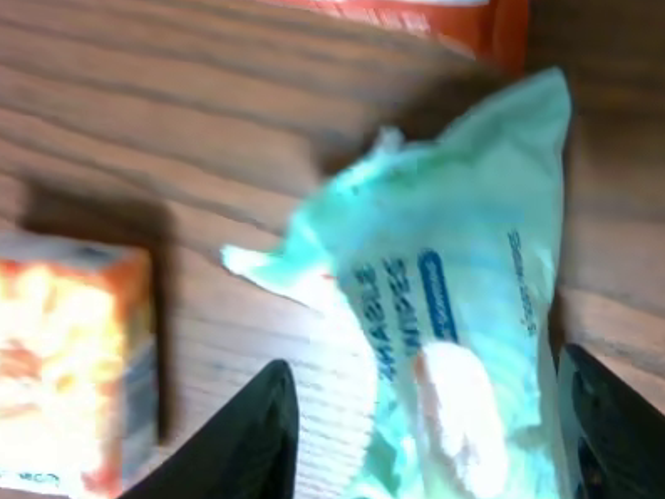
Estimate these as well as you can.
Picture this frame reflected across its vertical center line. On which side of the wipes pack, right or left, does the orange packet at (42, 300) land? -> right
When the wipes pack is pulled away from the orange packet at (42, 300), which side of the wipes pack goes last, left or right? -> left
